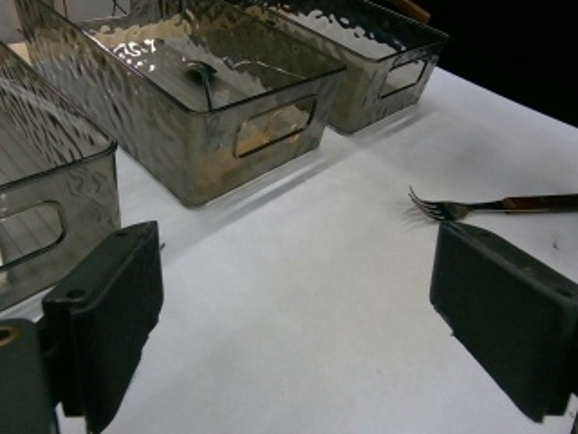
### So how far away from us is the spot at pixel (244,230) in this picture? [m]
0.269

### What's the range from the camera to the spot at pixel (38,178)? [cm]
16.0

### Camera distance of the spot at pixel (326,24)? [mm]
501

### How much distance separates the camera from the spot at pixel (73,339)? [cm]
6.1

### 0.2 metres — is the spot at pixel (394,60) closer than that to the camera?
No.

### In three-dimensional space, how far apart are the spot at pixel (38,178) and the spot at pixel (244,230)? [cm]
13.5

